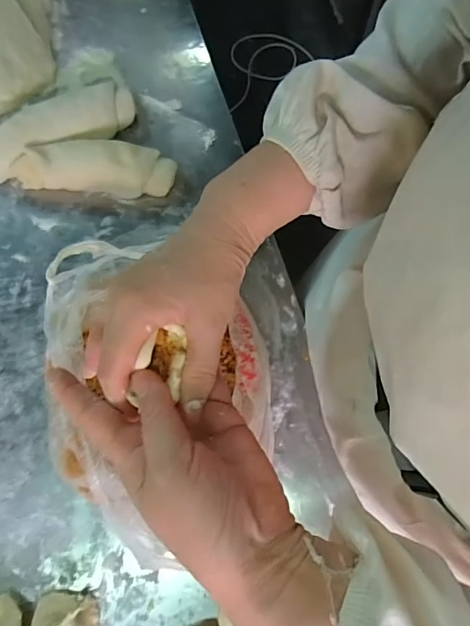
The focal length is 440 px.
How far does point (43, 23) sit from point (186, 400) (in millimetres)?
537

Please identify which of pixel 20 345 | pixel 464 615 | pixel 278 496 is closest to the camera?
pixel 464 615

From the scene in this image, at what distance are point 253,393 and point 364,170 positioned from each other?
0.193m

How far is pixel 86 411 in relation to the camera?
26.2 cm

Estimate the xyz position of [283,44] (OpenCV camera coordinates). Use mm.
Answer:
(168, -936, 1481)

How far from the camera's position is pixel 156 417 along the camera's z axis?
0.793 ft

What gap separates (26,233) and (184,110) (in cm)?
23.0

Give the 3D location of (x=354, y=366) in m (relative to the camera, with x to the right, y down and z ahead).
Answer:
(0.088, 0.039, 0.327)

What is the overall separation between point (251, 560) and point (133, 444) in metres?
0.085

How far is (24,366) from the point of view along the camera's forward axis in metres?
0.447

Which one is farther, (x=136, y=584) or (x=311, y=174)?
(x=136, y=584)

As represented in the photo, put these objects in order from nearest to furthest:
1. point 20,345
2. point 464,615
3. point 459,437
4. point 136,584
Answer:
point 459,437 < point 464,615 < point 136,584 < point 20,345

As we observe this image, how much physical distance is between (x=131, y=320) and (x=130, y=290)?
1.7 cm

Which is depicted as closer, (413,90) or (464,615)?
(464,615)

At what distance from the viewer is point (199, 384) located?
0.255 metres

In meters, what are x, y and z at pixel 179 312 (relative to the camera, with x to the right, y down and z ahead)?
(-0.032, 0.000, 0.252)

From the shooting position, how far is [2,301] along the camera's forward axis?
18.12 inches

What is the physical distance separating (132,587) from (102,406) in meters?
0.232

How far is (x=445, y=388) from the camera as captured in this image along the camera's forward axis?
0.165m

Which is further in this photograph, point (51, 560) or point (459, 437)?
point (51, 560)

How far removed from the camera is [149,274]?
0.250 meters

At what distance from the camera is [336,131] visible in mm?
247

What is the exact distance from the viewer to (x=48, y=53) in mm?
521
